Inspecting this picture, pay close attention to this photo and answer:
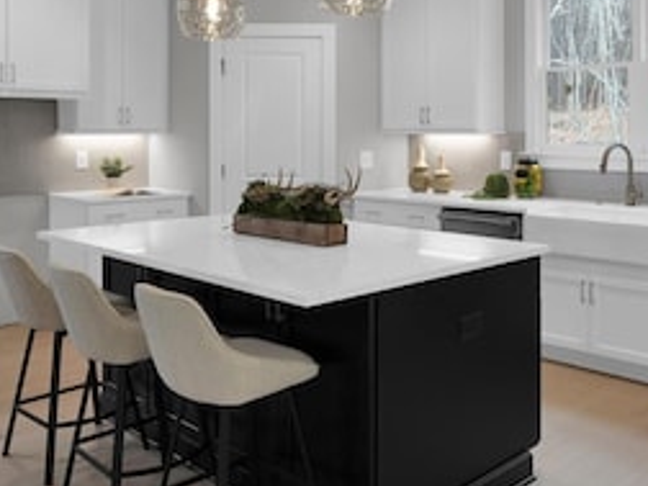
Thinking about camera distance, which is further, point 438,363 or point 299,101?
point 299,101

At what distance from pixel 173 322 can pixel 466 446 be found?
3.86ft

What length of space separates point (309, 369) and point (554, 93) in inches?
131

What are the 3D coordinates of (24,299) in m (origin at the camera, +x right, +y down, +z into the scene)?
(-1.15, 0.20, 3.33)

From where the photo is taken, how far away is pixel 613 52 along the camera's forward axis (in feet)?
15.7

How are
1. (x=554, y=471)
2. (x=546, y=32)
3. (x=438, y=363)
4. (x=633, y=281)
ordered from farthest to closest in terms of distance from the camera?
(x=546, y=32), (x=633, y=281), (x=554, y=471), (x=438, y=363)

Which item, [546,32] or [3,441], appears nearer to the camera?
[3,441]

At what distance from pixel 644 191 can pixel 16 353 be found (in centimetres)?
391

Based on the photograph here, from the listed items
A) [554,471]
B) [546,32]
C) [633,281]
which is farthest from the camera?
[546,32]

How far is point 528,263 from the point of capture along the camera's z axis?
3.11m

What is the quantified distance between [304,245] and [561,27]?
2843mm

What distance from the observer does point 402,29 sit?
18.3 ft

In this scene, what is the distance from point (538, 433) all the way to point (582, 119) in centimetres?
249

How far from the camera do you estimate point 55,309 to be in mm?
3269

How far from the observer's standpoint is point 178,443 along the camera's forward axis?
330cm

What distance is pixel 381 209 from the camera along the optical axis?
5503 millimetres

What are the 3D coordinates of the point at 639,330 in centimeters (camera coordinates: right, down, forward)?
(167, 45, 417)

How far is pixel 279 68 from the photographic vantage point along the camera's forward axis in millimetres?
5678

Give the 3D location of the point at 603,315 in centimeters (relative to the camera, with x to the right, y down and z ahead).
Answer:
(153, 38, 432)

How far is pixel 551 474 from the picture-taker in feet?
10.7

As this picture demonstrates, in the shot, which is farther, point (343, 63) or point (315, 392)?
point (343, 63)

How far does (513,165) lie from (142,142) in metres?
2.86

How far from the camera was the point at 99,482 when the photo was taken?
11.1 ft
